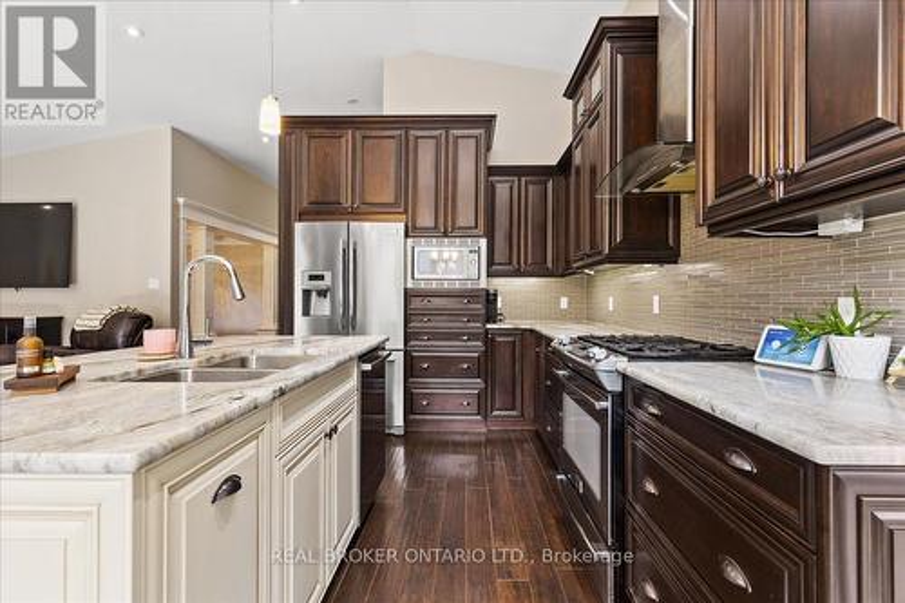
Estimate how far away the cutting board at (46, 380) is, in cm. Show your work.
Endpoints: (4, 388), (79, 371)
Real size ≈ 18.6 cm
Size in pixels = √((79 - 4)² + (388 - 371)²) = 77 px
Focal length ≈ 480 px
Depth = focal length × real size / size in pixels = 480 × 18.6 / 77 = 115.9 cm
